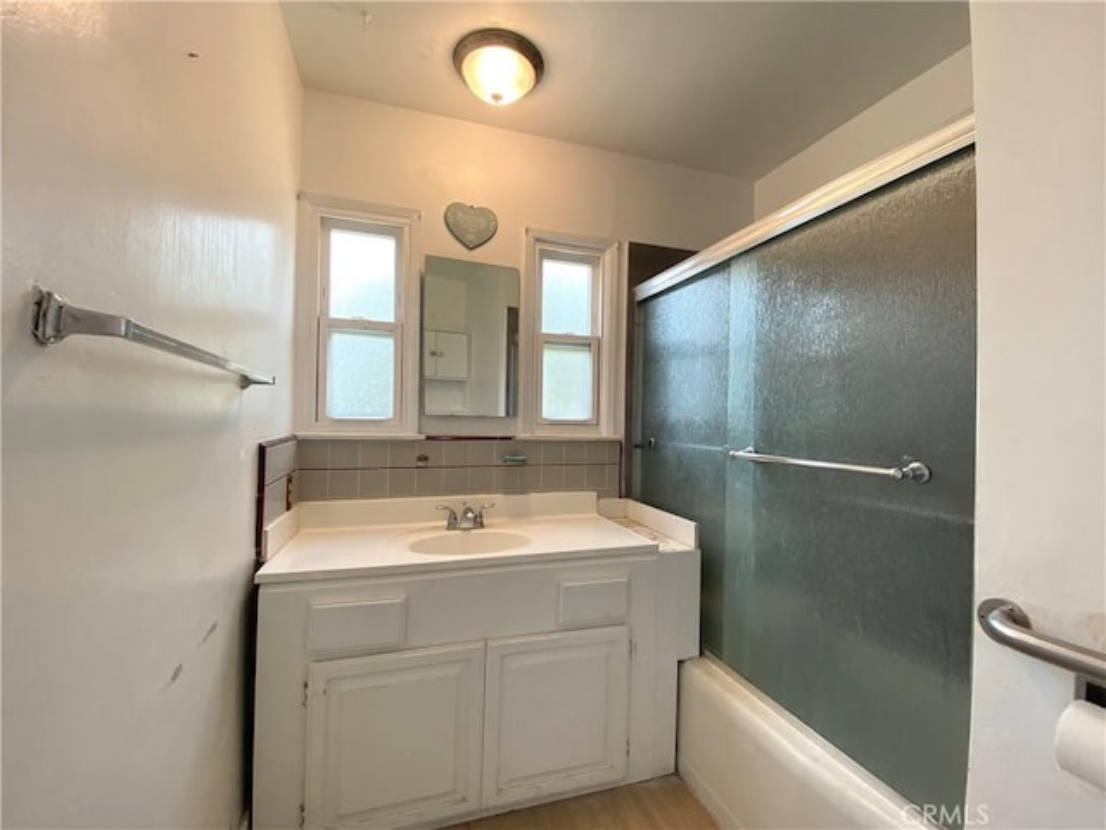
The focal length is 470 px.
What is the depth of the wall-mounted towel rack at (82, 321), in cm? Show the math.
Edges: (32, 299), (274, 384)
Physical span ≈ 28.3 cm
Span in the image = √((274 - 32)² + (384 - 299)²) = 256 px
Distance from the camera = focal length · physical span / span in the image = 470 · 28.3 / 256 = 52.0 cm
